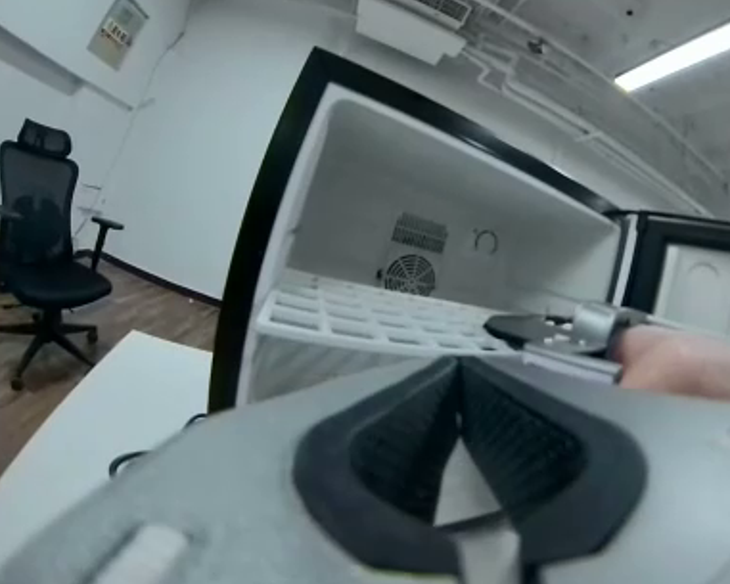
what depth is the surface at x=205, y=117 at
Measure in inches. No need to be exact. 93 inches.
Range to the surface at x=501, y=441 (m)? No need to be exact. 0.09 metres.
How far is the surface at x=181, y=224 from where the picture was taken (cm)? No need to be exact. 260 centimetres.
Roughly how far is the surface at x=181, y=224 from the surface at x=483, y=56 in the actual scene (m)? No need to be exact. 3.20 metres.
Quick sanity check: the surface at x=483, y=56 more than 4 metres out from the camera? No.
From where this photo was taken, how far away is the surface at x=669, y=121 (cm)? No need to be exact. 188 centimetres.
